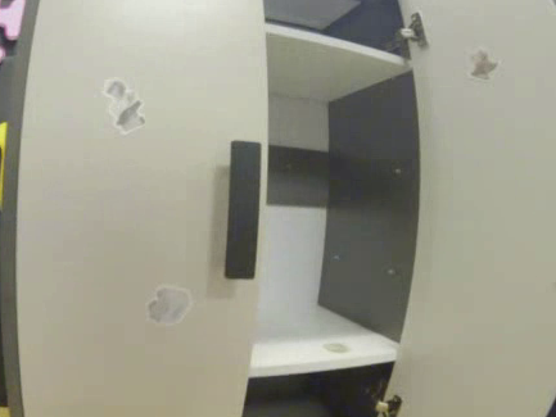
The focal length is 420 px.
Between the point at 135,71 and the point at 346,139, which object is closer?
the point at 135,71

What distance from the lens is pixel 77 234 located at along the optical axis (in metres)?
0.366

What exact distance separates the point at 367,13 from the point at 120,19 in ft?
1.477

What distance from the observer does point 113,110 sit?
380 millimetres

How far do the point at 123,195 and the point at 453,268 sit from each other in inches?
16.22

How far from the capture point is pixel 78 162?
366mm

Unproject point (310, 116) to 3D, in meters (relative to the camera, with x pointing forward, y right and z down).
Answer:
(0.795, 0.071, -0.205)

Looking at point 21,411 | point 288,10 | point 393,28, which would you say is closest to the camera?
point 21,411

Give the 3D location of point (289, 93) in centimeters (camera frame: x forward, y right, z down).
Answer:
(74.2, 3.2, -24.2)

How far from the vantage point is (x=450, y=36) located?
0.472 metres

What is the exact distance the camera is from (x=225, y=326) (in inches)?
17.10

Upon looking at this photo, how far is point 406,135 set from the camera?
0.596m

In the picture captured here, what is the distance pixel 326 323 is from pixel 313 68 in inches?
18.70

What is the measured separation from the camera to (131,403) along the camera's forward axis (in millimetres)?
392

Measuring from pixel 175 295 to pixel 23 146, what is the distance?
0.776 ft

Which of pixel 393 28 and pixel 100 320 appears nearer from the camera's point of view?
pixel 100 320

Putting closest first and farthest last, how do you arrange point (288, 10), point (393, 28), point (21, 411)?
1. point (21, 411)
2. point (393, 28)
3. point (288, 10)

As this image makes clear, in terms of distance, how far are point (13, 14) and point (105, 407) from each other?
0.965 metres

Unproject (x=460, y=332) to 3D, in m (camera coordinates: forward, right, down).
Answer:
(0.465, 0.244, 0.165)

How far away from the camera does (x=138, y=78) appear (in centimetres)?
39.1

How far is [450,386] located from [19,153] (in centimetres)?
59.7

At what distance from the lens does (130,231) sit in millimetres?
390

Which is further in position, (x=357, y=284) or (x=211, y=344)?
(x=357, y=284)
